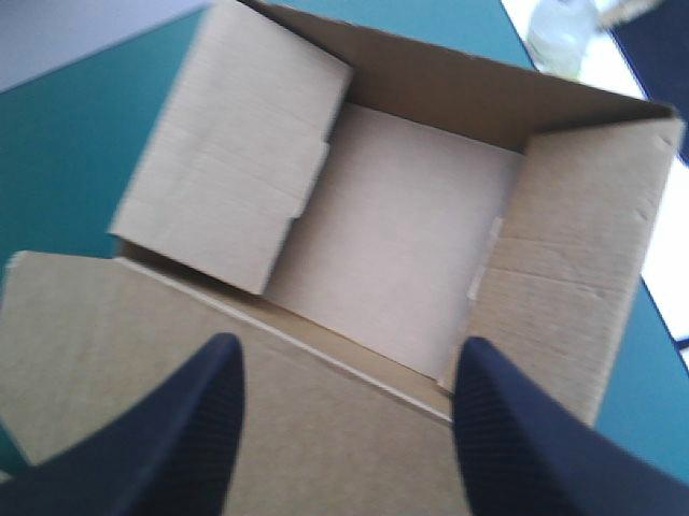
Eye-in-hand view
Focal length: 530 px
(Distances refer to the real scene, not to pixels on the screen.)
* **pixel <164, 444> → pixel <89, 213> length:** 45 centimetres
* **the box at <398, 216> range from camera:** 41 centimetres
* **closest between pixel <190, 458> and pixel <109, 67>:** pixel <190, 458>
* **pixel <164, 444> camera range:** 8 centimetres
